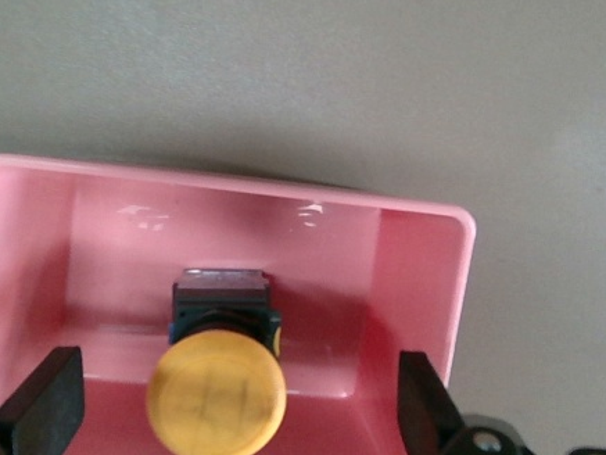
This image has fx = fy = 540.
Input: lateral/vertical alignment correction for the yellow button at pixel (215, 398)
Output: 0.7 centimetres left, 0.3 centimetres down
Input: in gripper frame, up/down to the pink bin at pixel (111, 235)?
Output: 2.6 centimetres up
Input: Is the pink bin at pixel (111, 235) beyond where the jaws end up after a 10 centimetres advance along their pointing direction?
Output: no
Input: You're trying to reach the pink bin at pixel (111, 235). Move left or right?
Output: left
